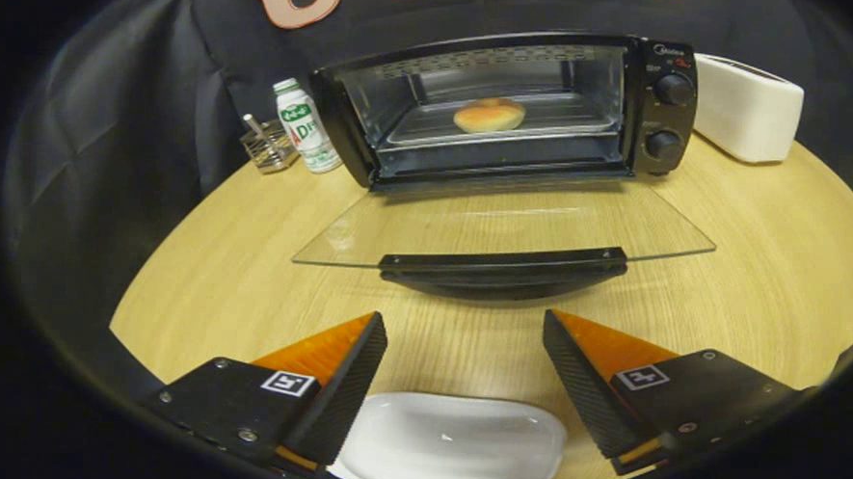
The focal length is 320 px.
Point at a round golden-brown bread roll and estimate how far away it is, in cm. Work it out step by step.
Position in the image: (489, 115)
Endpoints: (453, 118), (525, 112)
Apparent size = sqrt((525 - 453)^2 + (118 - 112)^2) = 72 px
Physical size ≈ 7.6 cm
Depth = focal length * physical size / apparent size = 320 * 7.6 / 72 = 33.8 cm
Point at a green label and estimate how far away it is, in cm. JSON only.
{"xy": [297, 113], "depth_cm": 40.7}
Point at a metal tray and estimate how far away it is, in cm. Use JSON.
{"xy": [578, 126], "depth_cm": 28.1}
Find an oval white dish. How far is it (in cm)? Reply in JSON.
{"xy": [453, 441], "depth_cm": 14.1}
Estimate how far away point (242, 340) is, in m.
0.23
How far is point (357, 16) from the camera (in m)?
0.55
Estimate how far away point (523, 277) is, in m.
0.17
